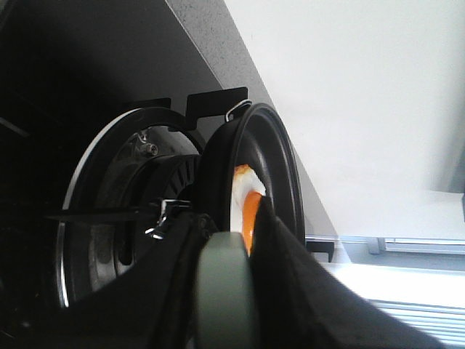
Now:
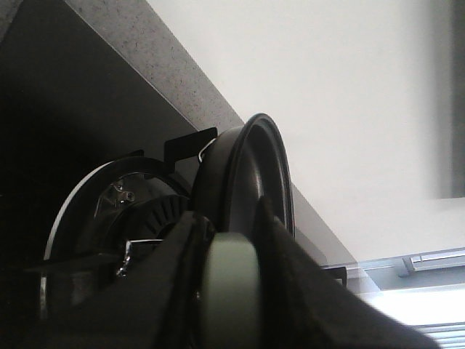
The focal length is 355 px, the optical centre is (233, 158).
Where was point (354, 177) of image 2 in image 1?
[359, 157]
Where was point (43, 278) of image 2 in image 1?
[62, 223]
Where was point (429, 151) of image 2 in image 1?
[441, 144]
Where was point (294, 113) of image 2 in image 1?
[318, 82]
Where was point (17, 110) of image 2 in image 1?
[49, 33]
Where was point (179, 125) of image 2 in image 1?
[204, 77]
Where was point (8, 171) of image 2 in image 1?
[34, 101]
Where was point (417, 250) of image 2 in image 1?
[398, 234]
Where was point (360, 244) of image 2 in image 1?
[346, 220]
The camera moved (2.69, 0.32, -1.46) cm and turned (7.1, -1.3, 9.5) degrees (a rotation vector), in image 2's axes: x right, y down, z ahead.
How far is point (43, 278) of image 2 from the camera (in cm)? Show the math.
Match in image 1: (62, 223)
Lens distortion: small
Corrected for the turn = (62, 223) rotated by (-7.1, 1.3, -9.5) degrees = (83, 296)
Parallax in x = 83 - 43 = 40 px
Pixels from centre = 83 - 233 = -150 px
Depth = (focal length * move right - pixels from centre * move ahead) / parallax = (355 * 2.69 - (-150) * (-1.46)) / 40 = (954.95 - 219) / 40 = 735.95 / 40 = 18.4 cm
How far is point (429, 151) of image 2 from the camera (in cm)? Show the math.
Match in image 1: (441, 144)
Lens distortion: small
Corrected for the turn = (441, 144) rotated by (-7.1, 1.3, -9.5) degrees = (450, 153)
Parallax in x = 450 - 429 = 21 px
Pixels from centre = 450 - 233 = 217 px
Depth = (focal length * move right - pixels from centre * move ahead) / parallax = (355 * 2.69 - 217 * (-1.46)) / 21 = (954.95 - (-316.82)) / 21 = 1271.77 / 21 = 60.6 cm
